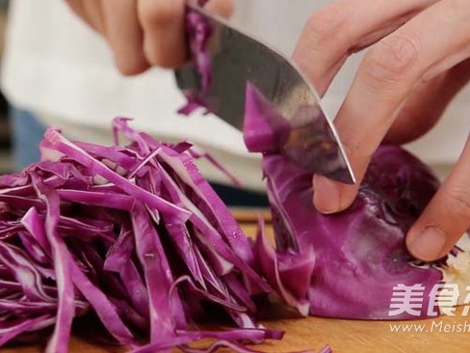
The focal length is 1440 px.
Please tell me the depth of the knife as seen from the camera. about 27.0 inches
Can you estimate how wide the knife actually is? about 1.6 inches
From this vantage point, how far off is the cabbage half? about 25.9 inches
